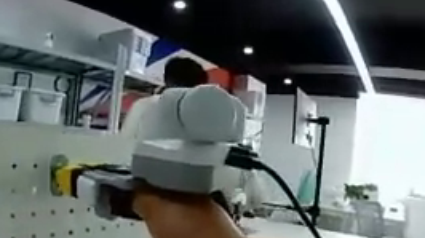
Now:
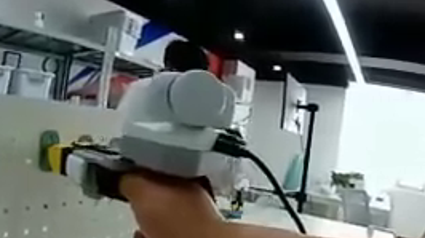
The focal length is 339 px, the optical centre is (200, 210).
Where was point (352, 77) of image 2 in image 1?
[362, 88]
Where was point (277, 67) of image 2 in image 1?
[287, 81]
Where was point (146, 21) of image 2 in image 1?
[155, 38]
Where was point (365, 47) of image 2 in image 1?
[373, 56]
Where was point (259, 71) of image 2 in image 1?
[270, 85]
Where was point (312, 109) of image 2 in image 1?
[323, 122]
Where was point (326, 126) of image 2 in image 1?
[338, 139]
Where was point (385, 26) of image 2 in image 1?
[392, 34]
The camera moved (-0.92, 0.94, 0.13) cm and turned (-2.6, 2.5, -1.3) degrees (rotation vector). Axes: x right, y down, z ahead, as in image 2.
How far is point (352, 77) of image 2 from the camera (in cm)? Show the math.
Match in image 1: (362, 88)
Lens distortion: too large to triangulate
Depth: about 511.6 cm
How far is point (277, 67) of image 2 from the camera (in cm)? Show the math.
Match in image 1: (287, 81)
Lens distortion: too large to triangulate
Depth: about 547.4 cm
